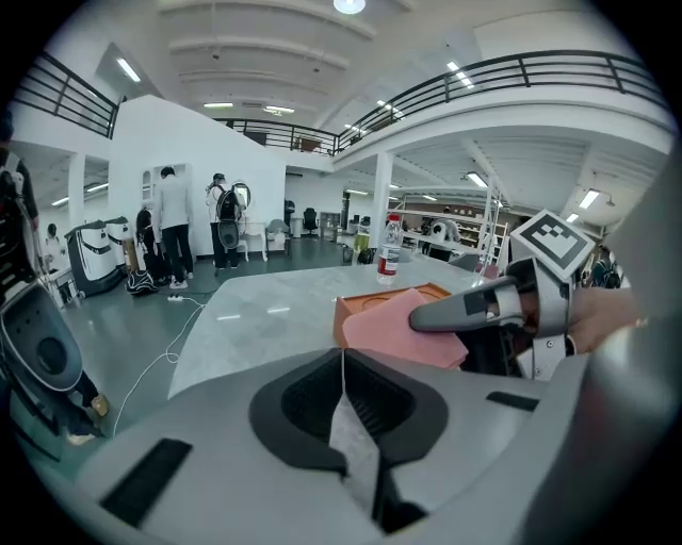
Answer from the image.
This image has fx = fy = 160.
Question: Estimate the distance from the camera to point x=276, y=285.
Answer: 46 centimetres

Question: What distance separates point x=369, y=293 from the camera?
Answer: 47 centimetres

Question: the depth at point x=487, y=323?
Answer: 10 centimetres

Question: Determine whether point x=436, y=178 is positioned at a distance of less than 800 centimetres from the camera. Answer yes or no.
Answer: Yes

